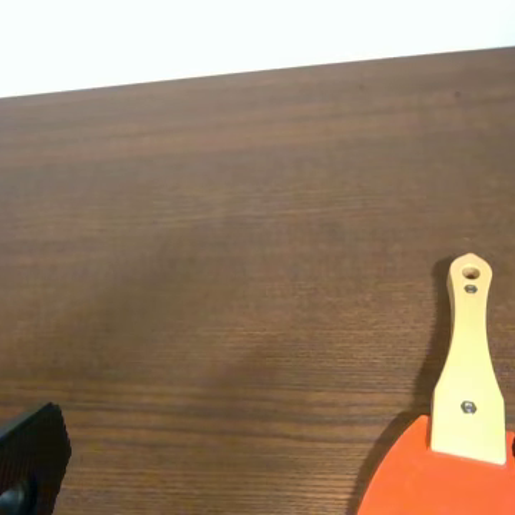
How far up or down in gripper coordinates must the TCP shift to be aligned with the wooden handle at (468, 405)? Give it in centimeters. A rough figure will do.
Down: 9 centimeters.
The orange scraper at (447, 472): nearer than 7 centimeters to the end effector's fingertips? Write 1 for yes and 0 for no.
0
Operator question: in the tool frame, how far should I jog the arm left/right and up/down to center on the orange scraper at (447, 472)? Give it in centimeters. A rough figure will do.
Right: 8 centimeters; down: 11 centimeters.
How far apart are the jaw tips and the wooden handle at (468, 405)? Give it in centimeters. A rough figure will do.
Roughly 17 centimeters.
